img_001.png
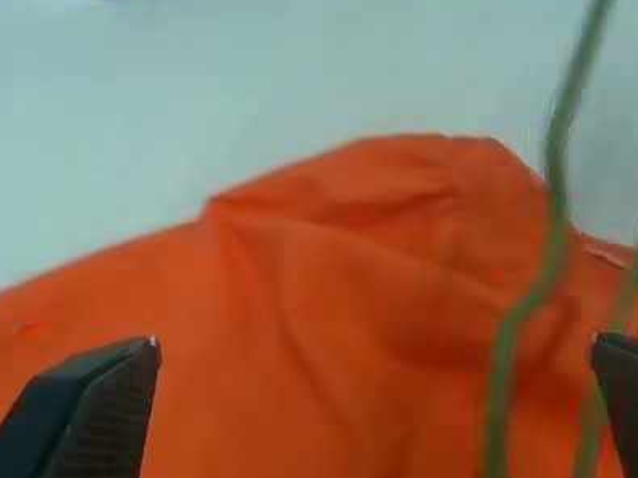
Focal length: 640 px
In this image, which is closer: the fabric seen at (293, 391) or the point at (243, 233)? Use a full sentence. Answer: Between the fabric seen at (293, 391) and the point at (243, 233), the lens is nearest to the fabric seen at (293, 391).
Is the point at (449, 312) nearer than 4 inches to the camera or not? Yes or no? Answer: No
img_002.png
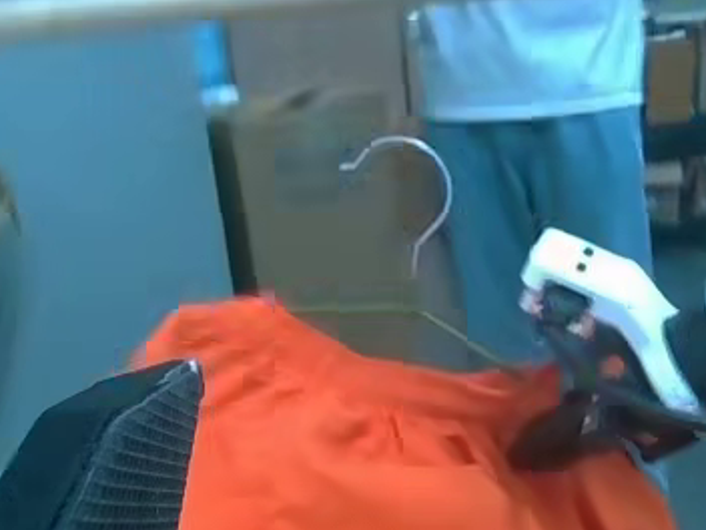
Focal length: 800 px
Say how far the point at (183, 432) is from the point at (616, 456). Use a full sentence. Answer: The point at (616, 456) lies at a distance from the point at (183, 432) of about 14.2 inches.
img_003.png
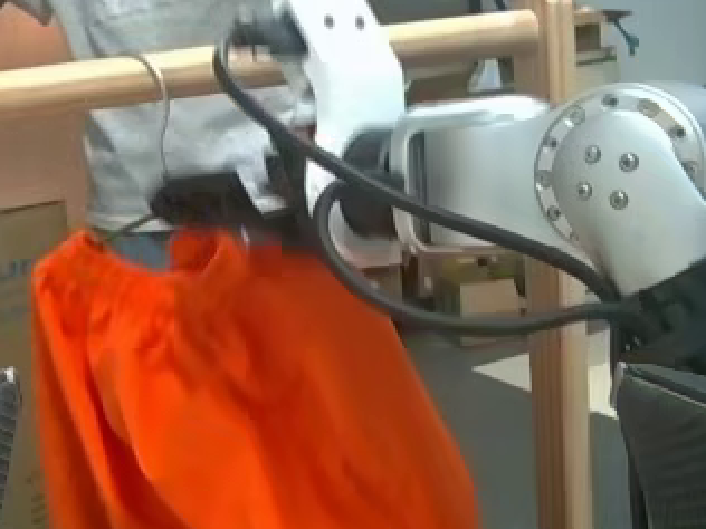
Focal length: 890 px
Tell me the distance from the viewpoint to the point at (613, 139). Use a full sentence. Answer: The range from the camera to the point at (613, 139) is 11.5 inches.
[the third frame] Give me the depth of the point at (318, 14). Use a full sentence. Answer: The point at (318, 14) sits 15.9 inches from the camera.
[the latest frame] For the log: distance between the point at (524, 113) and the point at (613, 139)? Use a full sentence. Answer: Going straight from the point at (524, 113) to the point at (613, 139) covers 2.1 inches.
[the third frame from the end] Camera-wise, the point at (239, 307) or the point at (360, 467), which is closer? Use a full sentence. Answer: Between the point at (239, 307) and the point at (360, 467), the one more in the foreground is the point at (360, 467).
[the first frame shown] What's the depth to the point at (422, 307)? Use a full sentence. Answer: From the lens, the point at (422, 307) is about 9.5 inches away.
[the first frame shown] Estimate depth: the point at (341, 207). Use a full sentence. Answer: The distance between the lens and the point at (341, 207) is 11.7 inches.
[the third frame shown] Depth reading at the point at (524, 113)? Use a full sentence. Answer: From the lens, the point at (524, 113) is about 13.4 inches away.
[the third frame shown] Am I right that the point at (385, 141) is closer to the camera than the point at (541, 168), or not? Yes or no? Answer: No
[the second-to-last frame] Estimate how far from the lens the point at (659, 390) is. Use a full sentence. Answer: In camera coordinates, the point at (659, 390) has a depth of 15.0 inches.
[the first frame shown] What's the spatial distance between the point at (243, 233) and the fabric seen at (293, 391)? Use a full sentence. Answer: Measured point to point, the point at (243, 233) and the fabric seen at (293, 391) are 3.5 inches apart.
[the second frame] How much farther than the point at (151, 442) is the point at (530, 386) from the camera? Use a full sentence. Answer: The additional distance from the camera to the point at (530, 386), beyond the point at (151, 442), is 14.7 inches.
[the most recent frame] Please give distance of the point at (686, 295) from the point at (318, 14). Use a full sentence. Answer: The distance from the point at (686, 295) to the point at (318, 14) is 8.2 inches.
